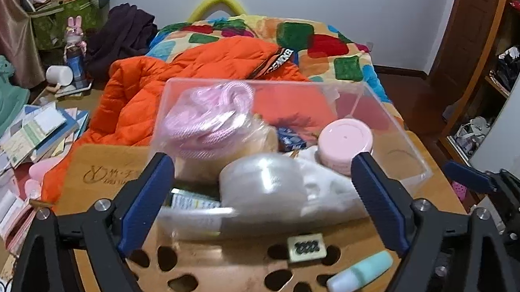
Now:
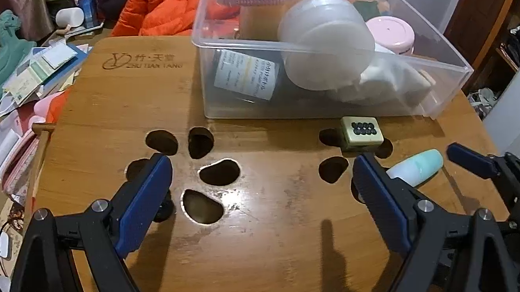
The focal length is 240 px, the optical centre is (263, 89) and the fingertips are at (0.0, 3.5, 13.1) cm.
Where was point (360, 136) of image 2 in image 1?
[302, 255]
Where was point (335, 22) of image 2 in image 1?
[260, 192]
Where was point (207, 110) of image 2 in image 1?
[171, 233]
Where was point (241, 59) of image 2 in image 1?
[189, 203]
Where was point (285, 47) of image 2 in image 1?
[218, 213]
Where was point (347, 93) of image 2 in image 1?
[291, 221]
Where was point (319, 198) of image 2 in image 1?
out of view
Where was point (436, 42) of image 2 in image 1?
[398, 140]
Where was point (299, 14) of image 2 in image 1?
[231, 179]
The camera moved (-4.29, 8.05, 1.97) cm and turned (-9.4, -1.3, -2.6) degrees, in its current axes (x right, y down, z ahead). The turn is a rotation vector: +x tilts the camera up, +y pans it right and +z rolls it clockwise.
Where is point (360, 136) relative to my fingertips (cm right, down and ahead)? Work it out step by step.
Match in image 1: (302, 255)
Lens distortion: too large to triangulate
Estimated depth ≈ 17.3 cm
Right of the camera ≈ 7.5 cm
Down from the camera ≈ 3.6 cm
From the fingertips = (right, down, depth) − fingertips = (7.5, 3.6, 17.3) − (0.0, 3.5, 13.1) = (7.5, 0.1, 4.2) cm
Between the fingers? no
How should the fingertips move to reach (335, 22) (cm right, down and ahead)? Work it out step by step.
Match in image 1: (260, 192)
Lens distortion: too large to triangulate
Estimated depth ≈ 13.3 cm
Right of the camera ≈ 4.2 cm
Down from the camera ≈ -4.0 cm
From the fingertips = (right, down, depth) − fingertips = (4.2, -4.0, 13.3) − (0.0, 3.5, 13.1) = (4.2, -7.5, 0.2) cm
Between the fingers? no
